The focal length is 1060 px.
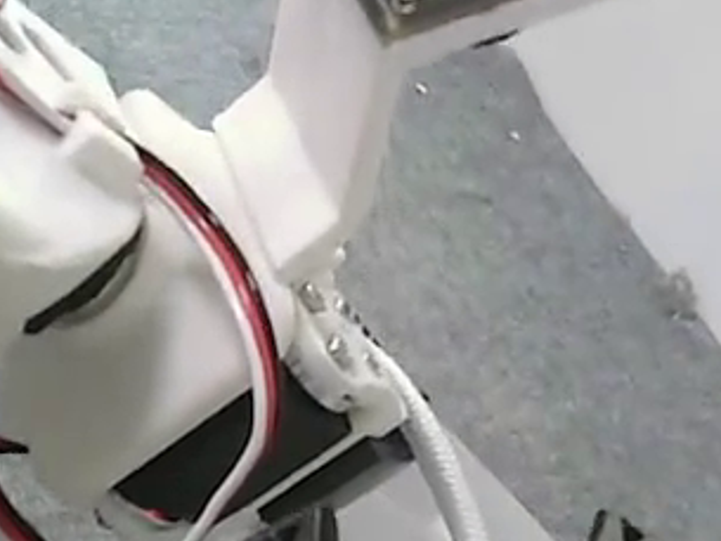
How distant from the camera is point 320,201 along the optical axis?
0.15m

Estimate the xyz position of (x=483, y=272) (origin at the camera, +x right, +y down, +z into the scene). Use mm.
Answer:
(60, 1, 518)

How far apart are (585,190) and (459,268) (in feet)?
0.50

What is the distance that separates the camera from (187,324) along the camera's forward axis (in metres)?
0.15

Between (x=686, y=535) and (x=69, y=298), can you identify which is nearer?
(x=69, y=298)

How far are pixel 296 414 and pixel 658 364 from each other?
1.312 feet

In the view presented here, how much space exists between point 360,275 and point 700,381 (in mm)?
193

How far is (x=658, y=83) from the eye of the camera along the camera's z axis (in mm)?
616

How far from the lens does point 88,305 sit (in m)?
0.16

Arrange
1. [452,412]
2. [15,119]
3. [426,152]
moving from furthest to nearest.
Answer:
[426,152]
[452,412]
[15,119]

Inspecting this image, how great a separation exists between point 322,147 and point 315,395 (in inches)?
1.53

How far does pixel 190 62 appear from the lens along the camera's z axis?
0.53m

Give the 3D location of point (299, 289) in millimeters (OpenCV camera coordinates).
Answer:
(-9, 3, 156)

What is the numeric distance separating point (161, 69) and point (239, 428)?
0.38 metres

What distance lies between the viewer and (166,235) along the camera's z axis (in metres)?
0.15

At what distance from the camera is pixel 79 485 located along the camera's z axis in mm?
163

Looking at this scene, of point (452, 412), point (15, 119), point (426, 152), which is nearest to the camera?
point (15, 119)

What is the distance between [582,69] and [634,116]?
0.06 meters

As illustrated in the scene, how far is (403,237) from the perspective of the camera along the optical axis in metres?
0.51

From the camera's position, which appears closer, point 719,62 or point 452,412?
point 452,412

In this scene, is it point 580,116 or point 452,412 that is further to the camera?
point 580,116

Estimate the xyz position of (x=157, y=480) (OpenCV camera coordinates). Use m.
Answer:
(-0.031, 0.032, 0.162)

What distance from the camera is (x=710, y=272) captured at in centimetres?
57.6
